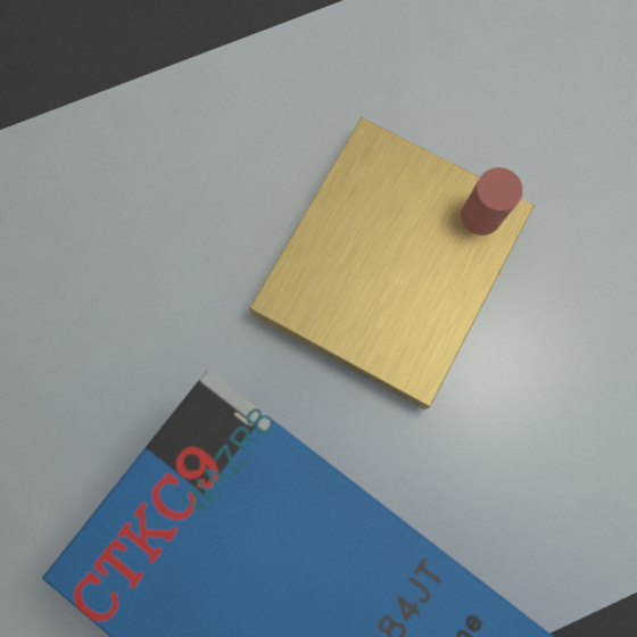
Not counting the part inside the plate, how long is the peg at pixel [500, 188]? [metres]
0.029 metres.
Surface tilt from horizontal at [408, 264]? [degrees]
0°.
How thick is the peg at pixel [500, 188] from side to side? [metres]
0.017 metres.
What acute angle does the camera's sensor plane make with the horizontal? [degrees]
11°.
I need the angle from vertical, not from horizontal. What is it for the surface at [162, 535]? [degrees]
90°.
